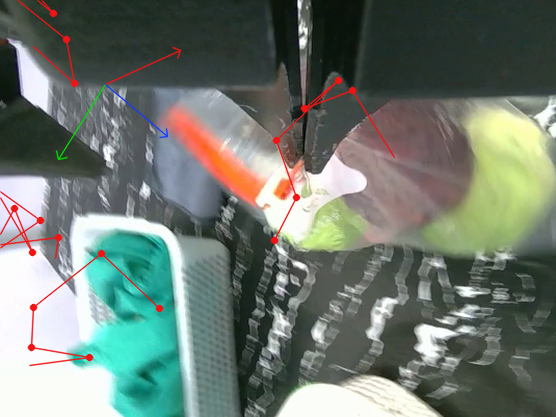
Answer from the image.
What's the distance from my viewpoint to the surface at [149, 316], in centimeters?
45.4 cm
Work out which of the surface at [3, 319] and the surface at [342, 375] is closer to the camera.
the surface at [342, 375]
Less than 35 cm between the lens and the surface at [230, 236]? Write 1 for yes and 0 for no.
0
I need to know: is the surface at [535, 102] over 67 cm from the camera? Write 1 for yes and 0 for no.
0
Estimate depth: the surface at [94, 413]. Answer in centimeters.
66.6 cm
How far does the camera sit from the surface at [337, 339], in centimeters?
43.9 cm
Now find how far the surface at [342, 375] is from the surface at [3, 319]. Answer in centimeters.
69.8 cm
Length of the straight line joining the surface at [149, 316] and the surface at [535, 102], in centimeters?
42.3 cm
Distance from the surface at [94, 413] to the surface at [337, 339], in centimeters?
47.4 cm
